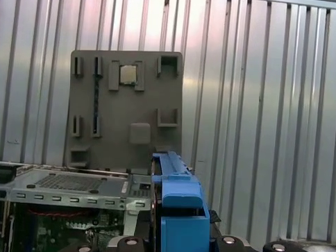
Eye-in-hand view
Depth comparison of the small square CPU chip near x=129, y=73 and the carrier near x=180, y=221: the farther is the small square CPU chip.
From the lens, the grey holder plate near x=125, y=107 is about 0.507 m away.
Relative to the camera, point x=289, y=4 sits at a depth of 0.541 m.
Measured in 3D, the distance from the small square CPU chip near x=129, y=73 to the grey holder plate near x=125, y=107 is 0.061 m.
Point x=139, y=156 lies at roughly 0.512 m from the camera.
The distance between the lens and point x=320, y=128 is 0.547 m.
